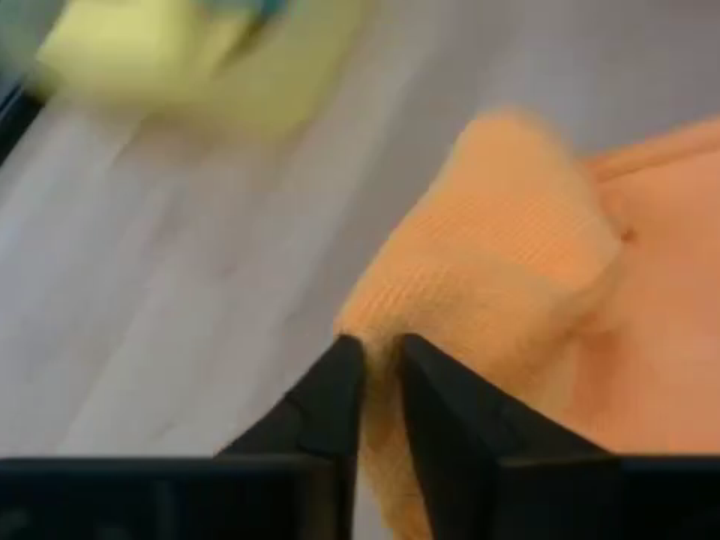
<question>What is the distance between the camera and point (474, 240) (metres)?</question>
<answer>0.140 metres</answer>
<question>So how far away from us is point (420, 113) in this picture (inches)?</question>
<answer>11.2 inches</answer>
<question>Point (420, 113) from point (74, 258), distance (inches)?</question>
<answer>9.6 inches</answer>
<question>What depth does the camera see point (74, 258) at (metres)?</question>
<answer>0.315 metres</answer>
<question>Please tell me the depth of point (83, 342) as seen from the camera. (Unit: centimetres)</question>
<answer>28.5 centimetres</answer>
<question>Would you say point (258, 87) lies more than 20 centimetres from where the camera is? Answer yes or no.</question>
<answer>yes</answer>
